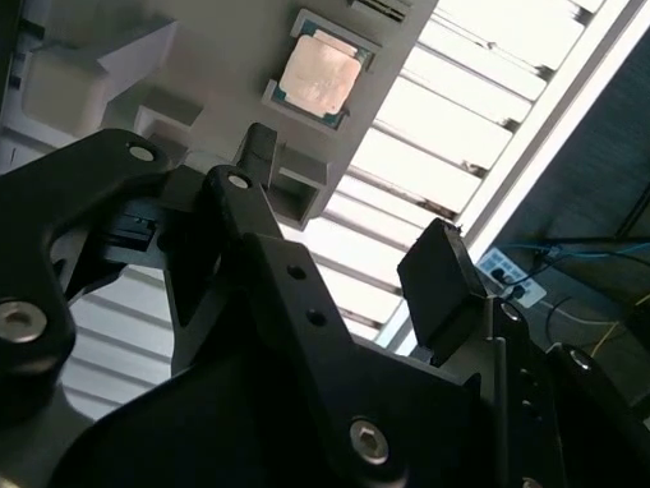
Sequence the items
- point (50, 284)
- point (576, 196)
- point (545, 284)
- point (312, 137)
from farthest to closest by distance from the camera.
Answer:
point (545, 284), point (576, 196), point (312, 137), point (50, 284)

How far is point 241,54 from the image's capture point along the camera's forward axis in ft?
1.049

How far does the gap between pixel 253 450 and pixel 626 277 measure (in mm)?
1576

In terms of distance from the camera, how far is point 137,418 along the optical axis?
2.44 inches

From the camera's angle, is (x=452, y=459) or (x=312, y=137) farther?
(x=312, y=137)

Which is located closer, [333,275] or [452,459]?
[452,459]

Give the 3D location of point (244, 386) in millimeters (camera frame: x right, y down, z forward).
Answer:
(-12, 20, 74)

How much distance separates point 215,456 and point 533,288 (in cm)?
146.3

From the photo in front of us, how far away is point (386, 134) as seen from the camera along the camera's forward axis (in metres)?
0.354

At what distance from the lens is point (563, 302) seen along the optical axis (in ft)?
4.767

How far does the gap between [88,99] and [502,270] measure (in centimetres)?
131.6

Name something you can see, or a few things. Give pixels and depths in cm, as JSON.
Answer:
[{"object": "cpu", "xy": [318, 77], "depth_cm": 31.3}]

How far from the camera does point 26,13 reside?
1.006 feet

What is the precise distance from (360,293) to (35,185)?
35.8 centimetres

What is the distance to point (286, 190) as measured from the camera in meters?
0.368

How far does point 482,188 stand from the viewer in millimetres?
376

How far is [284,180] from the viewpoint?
364mm

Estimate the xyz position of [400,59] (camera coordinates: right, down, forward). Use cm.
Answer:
(4.9, -12.0, 32.2)
